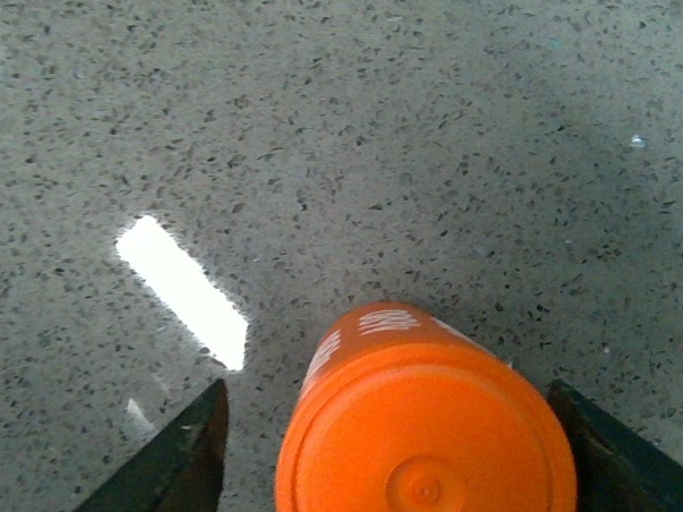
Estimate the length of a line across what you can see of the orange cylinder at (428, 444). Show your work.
Actual span ≈ 4.2 cm
Edge pixels: (284, 444), (567, 444)
Span in pixels = 567 - 284 = 283 px
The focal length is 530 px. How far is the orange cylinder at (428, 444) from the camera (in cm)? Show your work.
Distance from the camera = focal length × actual span / span in pixels = 530 × 4.2 / 283 = 7.9 cm
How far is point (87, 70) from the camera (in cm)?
15.6
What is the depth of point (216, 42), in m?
0.155
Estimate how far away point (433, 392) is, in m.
0.076
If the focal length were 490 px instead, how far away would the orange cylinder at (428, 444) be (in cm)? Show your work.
Distance from the camera = focal length × actual span / span in pixels = 490 × 4.2 / 283 = 7.3 cm
